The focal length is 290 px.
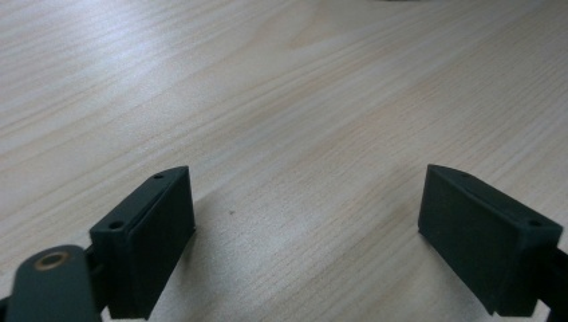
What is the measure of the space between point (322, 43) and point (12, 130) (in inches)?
5.79

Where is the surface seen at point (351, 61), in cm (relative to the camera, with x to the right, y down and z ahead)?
(3.4, -5.0, 14.5)

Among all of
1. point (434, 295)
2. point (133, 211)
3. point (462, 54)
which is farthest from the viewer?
point (462, 54)

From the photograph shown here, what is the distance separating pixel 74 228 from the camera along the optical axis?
10.4 centimetres

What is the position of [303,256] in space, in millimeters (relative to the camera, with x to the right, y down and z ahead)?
(7, 33, 100)

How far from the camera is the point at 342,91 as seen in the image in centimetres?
13.6

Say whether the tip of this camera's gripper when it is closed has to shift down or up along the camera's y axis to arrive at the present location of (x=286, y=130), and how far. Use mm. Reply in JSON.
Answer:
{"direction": "up", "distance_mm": 20}

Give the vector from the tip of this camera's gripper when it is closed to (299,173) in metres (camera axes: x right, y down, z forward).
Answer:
(-0.003, -0.003, 0.001)

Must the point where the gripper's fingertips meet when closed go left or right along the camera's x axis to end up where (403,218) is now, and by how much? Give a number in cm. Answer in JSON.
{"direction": "right", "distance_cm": 3.5}

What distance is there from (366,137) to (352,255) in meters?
0.05

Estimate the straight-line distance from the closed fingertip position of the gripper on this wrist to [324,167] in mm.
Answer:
9

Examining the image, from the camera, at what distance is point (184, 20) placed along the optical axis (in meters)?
0.16

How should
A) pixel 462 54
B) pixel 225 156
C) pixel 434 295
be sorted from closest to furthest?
pixel 434 295 < pixel 225 156 < pixel 462 54

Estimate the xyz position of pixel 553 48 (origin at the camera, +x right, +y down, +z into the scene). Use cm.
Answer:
(14.0, -5.8, 15.0)

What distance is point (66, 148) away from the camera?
0.393ft

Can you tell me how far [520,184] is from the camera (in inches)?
4.46

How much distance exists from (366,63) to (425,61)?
0.03 meters

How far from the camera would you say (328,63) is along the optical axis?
0.472 ft

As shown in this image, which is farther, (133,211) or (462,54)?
(462,54)

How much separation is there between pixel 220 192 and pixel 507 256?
8.8 cm

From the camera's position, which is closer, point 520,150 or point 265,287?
point 265,287

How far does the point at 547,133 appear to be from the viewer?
125mm

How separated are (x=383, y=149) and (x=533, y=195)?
59mm

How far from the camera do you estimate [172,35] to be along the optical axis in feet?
0.50

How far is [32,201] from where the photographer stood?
0.356 feet

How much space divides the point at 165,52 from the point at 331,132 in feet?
0.31
